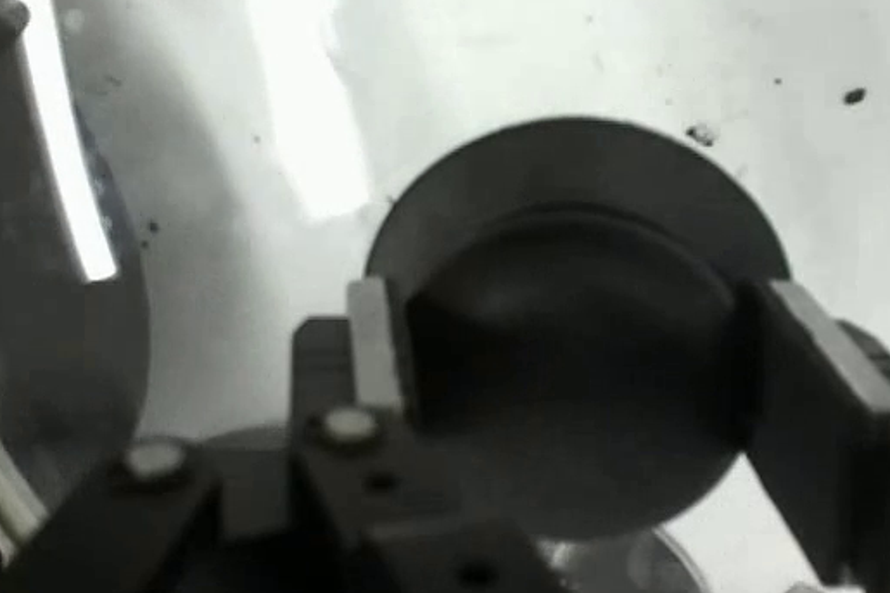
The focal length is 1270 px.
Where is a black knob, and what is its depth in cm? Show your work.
Location: (584, 268)
Endpoints: (534, 122), (653, 525)
Span in pixels = sqrt((653 - 534)**2 + (525 - 122)**2) = 420 px
Actual span ~ 5.5 cm
Depth = focal length * actual span / span in pixels = 1270 * 5.5 / 420 = 16.6 cm
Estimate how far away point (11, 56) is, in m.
0.254
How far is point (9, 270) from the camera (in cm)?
26.6
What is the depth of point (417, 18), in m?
0.314
